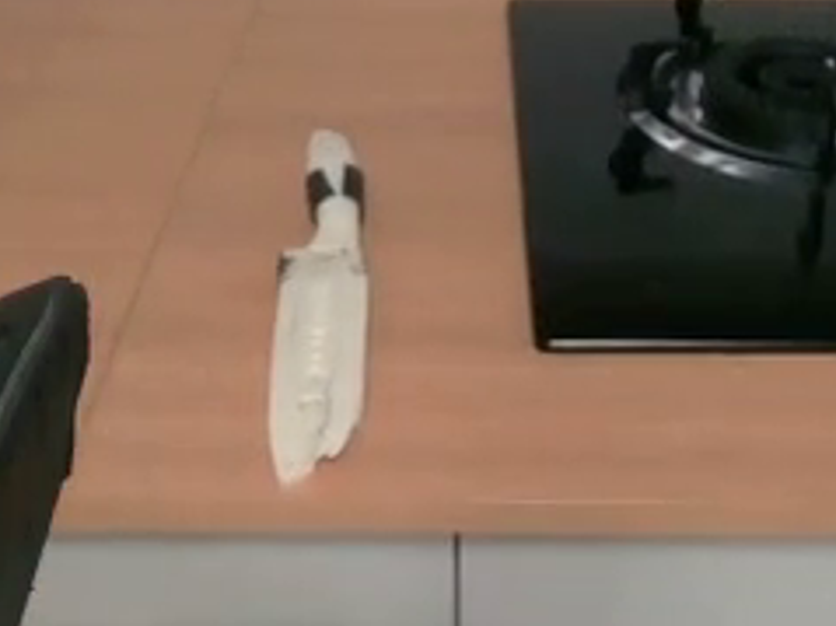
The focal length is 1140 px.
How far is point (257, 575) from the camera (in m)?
0.483
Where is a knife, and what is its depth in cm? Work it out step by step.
Pixel: (323, 267)
Edge pixels: (279, 305), (366, 311)
Apparent span = sqrt((366 - 279)^2 + (311 - 305)^2) = 87 px
True span ≈ 4.1 cm
Depth = focal length * true span / apparent span = 1140 * 4.1 / 87 = 53.7 cm
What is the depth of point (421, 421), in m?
0.489
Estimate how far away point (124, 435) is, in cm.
48.3
